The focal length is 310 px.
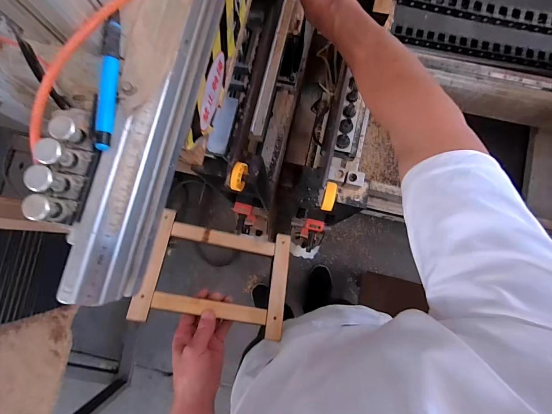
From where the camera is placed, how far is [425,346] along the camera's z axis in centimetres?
20.7

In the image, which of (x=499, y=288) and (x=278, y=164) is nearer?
(x=499, y=288)

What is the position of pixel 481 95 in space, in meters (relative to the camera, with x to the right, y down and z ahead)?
(0.894, -0.485, 1.364)

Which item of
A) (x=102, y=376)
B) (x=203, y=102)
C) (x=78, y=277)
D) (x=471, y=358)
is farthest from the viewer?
(x=102, y=376)

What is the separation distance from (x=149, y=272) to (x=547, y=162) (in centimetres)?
170.7

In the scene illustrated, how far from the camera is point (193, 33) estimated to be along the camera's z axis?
0.315m

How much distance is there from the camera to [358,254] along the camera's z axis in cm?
150.3

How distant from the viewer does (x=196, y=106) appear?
0.361 metres

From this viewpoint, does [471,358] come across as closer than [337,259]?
Yes

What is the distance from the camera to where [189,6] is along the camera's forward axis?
11.33 inches

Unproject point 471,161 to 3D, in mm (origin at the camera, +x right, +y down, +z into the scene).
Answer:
(163, -38, 261)

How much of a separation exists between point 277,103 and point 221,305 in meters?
0.721

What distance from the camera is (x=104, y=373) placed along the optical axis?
59.28 inches

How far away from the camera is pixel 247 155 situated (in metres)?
0.568

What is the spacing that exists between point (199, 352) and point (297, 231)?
0.778 metres

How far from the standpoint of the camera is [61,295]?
0.249m

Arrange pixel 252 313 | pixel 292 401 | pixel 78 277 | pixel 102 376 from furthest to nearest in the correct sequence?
1. pixel 102 376
2. pixel 252 313
3. pixel 292 401
4. pixel 78 277

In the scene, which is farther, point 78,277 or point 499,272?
point 78,277

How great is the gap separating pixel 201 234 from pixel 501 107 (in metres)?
1.506

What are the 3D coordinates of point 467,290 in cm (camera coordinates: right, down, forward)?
(13.3, 5.8, 21.8)

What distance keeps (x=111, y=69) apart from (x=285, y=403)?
335 mm

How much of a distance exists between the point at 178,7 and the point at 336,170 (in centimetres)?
36.0

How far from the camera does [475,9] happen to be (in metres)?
1.280
